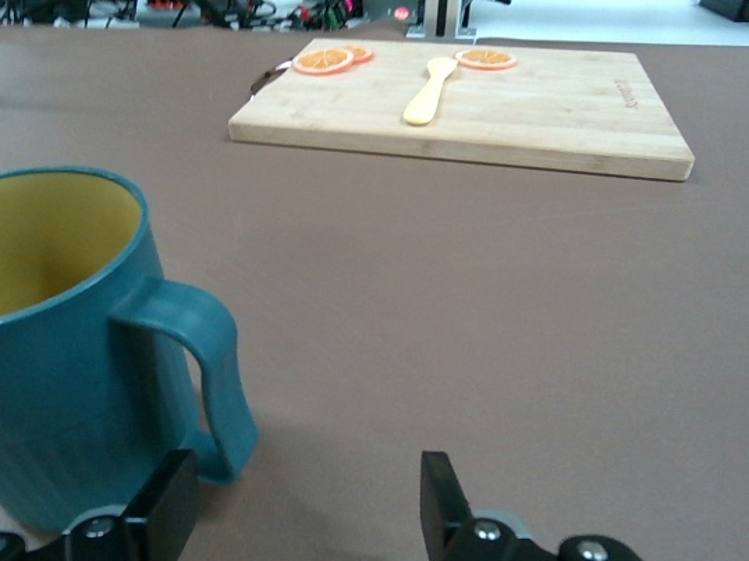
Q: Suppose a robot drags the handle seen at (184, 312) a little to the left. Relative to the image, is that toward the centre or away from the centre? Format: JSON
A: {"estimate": "away from the centre"}
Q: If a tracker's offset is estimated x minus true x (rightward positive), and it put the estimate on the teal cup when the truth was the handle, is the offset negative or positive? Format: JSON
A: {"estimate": "negative"}
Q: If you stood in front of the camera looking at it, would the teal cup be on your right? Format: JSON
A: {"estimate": "yes"}
